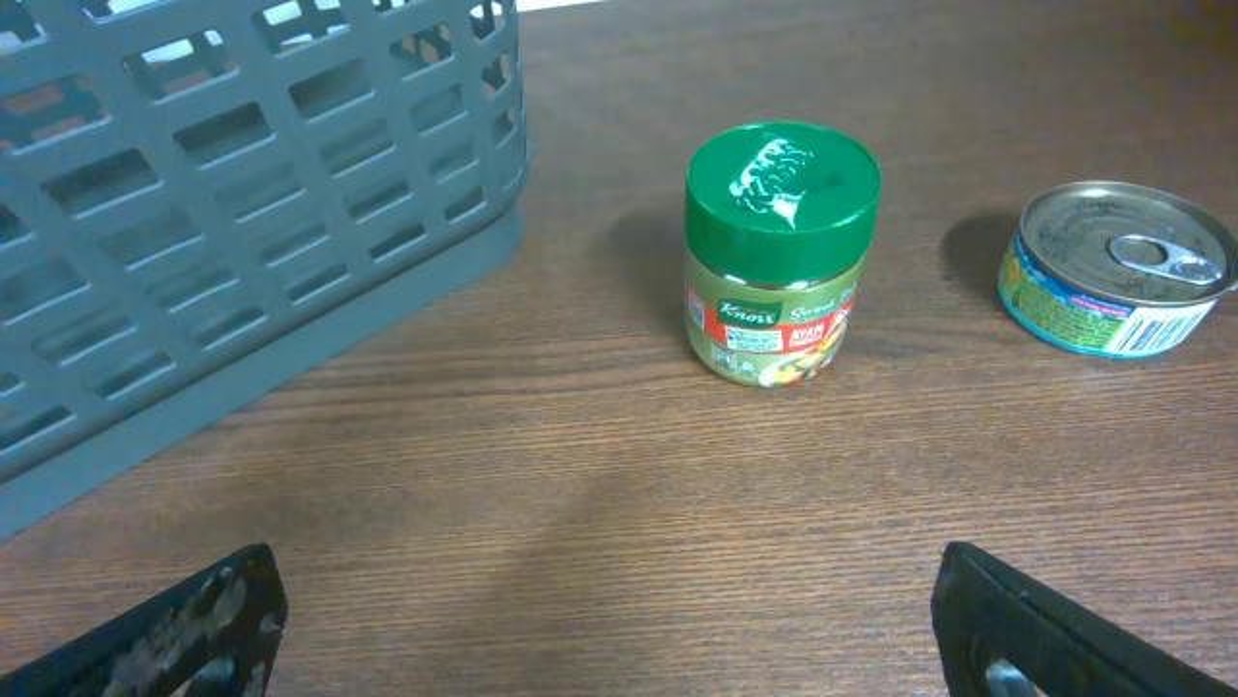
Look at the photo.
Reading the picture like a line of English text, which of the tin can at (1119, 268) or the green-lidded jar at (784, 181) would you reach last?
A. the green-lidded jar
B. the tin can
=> B
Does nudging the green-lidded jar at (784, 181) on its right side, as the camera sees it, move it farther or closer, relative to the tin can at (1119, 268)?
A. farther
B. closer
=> A
